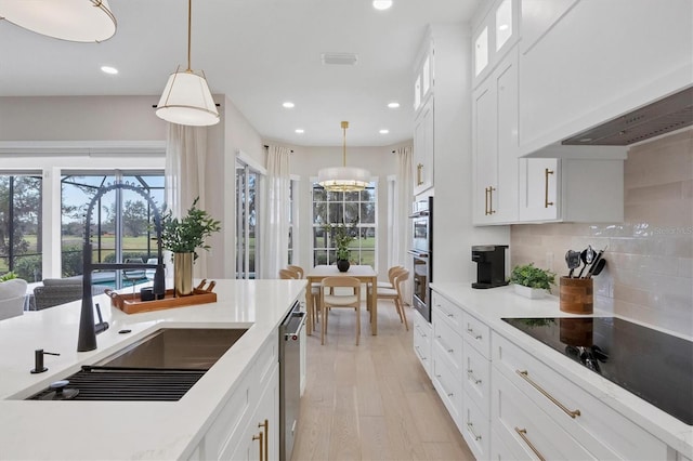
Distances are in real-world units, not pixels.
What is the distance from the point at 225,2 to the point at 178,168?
2.18 metres

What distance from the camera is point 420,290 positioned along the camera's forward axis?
309cm

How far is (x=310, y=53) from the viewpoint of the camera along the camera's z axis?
10.4 ft

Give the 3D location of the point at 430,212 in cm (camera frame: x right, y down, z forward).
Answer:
(68, -14, 277)

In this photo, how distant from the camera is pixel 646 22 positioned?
1.00 metres

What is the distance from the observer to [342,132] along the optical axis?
5637mm

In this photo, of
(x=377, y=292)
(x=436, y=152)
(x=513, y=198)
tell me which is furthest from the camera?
(x=377, y=292)

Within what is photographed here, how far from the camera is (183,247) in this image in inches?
72.6

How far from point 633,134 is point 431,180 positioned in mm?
1496

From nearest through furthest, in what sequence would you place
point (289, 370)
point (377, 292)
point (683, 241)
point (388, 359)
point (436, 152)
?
point (683, 241) < point (289, 370) < point (436, 152) < point (388, 359) < point (377, 292)

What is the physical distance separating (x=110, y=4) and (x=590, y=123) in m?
3.15

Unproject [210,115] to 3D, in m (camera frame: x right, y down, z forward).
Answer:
(-0.87, -0.74, 2.20)

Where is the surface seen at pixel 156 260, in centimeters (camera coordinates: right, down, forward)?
(-104, 16, 188)

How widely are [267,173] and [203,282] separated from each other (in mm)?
4258

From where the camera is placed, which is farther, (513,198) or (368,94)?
(368,94)

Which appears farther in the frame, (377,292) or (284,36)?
(377,292)

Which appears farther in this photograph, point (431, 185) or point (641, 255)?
point (431, 185)

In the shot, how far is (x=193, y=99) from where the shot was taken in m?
1.96

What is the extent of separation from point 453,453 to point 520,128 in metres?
1.92

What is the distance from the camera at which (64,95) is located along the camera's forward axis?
4172mm

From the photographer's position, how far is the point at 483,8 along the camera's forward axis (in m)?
2.46

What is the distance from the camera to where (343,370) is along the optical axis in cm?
328

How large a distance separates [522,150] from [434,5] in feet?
5.00
